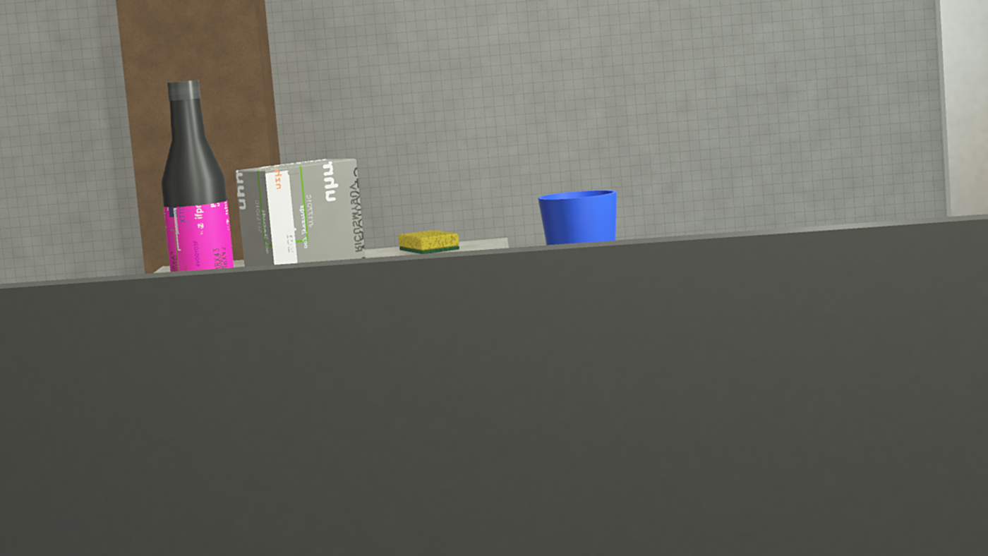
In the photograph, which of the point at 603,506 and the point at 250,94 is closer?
the point at 603,506

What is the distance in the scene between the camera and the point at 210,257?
1.794 meters

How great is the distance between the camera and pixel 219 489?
896 millimetres

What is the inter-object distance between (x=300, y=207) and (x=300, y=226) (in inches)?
0.54

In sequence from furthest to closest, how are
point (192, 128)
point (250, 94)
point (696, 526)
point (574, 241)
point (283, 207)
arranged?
point (250, 94), point (192, 128), point (574, 241), point (283, 207), point (696, 526)

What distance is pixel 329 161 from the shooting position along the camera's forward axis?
1.340 m

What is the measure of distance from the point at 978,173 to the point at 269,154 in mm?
1360

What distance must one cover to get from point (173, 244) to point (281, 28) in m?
2.628

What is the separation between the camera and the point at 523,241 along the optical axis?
14.530 ft

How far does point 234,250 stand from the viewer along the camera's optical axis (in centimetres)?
372.1

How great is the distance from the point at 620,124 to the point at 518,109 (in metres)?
0.238

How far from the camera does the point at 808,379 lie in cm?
86.0

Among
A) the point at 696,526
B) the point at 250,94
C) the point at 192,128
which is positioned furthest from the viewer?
the point at 250,94

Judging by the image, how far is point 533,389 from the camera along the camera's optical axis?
2.867ft

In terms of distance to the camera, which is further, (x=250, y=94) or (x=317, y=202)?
(x=250, y=94)

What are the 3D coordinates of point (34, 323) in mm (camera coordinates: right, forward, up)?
(-216, 895, -21)

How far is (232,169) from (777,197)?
4.493 feet

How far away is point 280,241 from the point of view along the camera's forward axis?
51.35 inches

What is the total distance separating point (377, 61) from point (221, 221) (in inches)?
102.83

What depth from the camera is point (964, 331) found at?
33.44 inches

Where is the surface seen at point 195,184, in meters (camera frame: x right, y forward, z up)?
(-0.279, 1.783, 0.087)

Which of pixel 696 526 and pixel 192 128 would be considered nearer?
pixel 696 526

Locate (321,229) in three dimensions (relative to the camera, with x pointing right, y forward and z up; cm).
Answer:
(-12.0, 132.6, 3.4)
